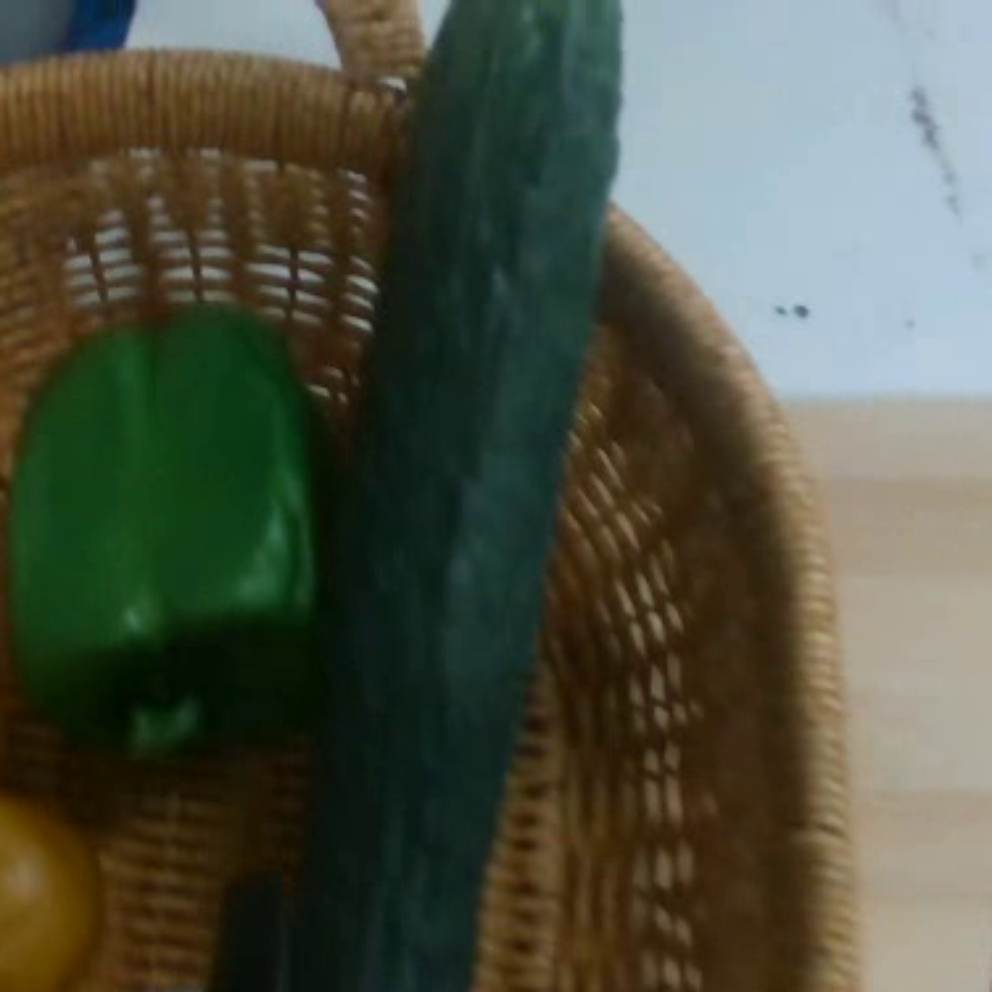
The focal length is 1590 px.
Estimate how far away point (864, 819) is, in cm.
32.2
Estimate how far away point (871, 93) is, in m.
0.419
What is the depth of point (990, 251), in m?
0.396
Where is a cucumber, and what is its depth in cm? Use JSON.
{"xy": [463, 531], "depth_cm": 26.0}
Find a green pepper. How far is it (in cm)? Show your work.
Pixel: (167, 531)
Opposite edges: (157, 326), (170, 751)
Apparent size = √((170 − 157)² + (751 − 326)²) = 425 px
True size ≈ 8.3 cm
Distance from the camera = focal length × true size ÷ apparent size = 1590 × 8.3 ÷ 425 = 31.1 cm
